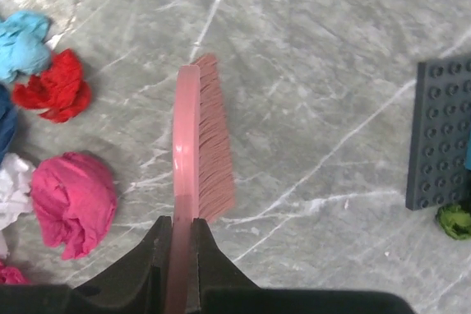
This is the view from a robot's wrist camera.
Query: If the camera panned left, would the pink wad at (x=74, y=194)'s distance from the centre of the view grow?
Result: No
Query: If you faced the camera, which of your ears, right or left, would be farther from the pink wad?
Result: Left
